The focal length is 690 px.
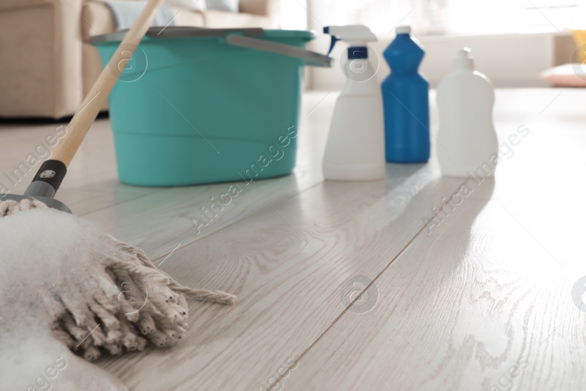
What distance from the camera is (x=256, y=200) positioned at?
1.00m

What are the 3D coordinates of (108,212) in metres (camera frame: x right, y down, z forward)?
(-0.25, 0.02, 0.92)

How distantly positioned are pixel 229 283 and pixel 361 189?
1.65ft

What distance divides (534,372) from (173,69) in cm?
81

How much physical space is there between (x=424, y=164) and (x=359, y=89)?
0.27m

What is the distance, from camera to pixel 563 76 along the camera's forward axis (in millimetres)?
4176

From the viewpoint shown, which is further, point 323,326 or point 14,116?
point 14,116

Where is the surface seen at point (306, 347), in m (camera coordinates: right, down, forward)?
(0.01, 0.10, 0.46)

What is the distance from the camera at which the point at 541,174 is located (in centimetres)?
120

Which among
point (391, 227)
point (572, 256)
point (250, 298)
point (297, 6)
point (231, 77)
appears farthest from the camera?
point (297, 6)

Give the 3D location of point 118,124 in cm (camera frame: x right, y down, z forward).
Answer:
(-30, -12, 115)

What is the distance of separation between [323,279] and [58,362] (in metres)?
0.27

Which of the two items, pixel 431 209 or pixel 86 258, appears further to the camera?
pixel 431 209

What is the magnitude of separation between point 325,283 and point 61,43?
2030 millimetres

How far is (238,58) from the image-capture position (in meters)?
1.10

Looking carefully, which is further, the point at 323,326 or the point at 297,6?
the point at 297,6

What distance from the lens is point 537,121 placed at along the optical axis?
87.4 inches

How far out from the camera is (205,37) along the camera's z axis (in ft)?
3.49

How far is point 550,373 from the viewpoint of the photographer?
416 millimetres

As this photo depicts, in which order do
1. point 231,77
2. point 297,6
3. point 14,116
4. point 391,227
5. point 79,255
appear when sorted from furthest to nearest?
point 297,6
point 14,116
point 231,77
point 391,227
point 79,255

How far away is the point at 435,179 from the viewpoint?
1.15m

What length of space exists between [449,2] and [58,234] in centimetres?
450

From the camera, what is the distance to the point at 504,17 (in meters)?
4.52
